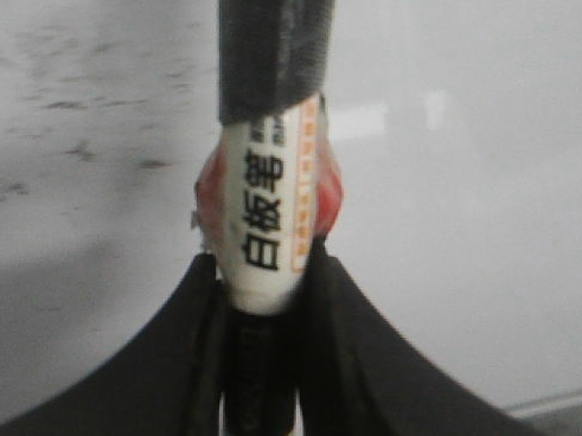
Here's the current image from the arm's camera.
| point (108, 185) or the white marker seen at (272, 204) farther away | point (108, 185) |
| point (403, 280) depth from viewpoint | 251 millimeters |
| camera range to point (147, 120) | 166 millimeters |
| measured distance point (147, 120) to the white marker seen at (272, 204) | 82 millimeters |
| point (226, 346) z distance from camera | 112 millimeters |
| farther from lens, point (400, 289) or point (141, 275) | point (400, 289) |
